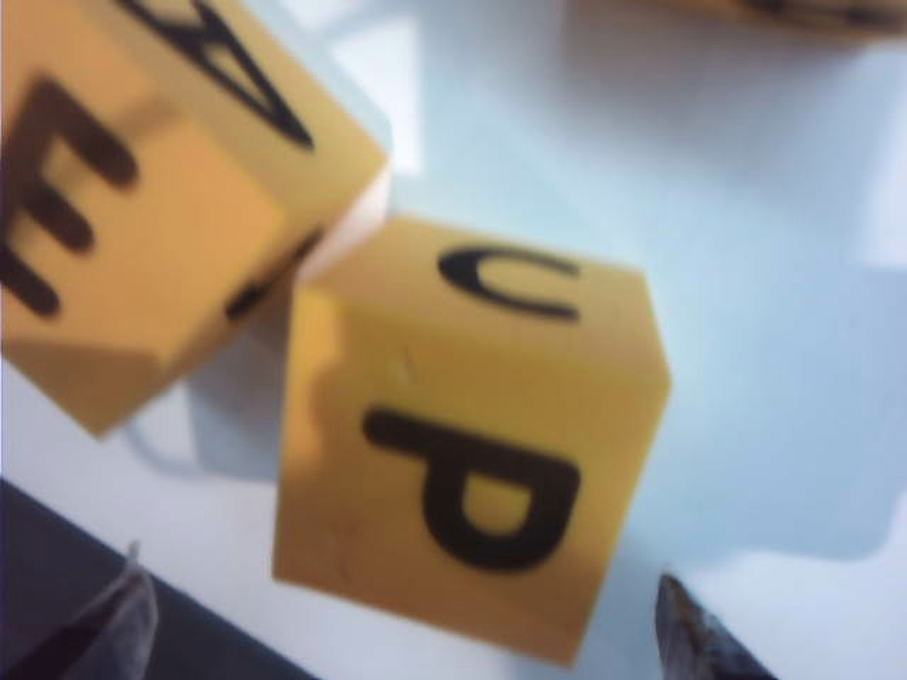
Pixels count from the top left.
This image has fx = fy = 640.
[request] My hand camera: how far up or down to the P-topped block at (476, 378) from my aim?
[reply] Up by 1.2 inches.
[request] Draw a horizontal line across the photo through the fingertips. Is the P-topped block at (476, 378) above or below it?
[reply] Above.
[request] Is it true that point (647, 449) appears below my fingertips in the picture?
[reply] No.
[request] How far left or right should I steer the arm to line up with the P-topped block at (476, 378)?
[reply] Right by 0.4 inches.
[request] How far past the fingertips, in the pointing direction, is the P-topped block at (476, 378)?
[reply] 0.4 inches.
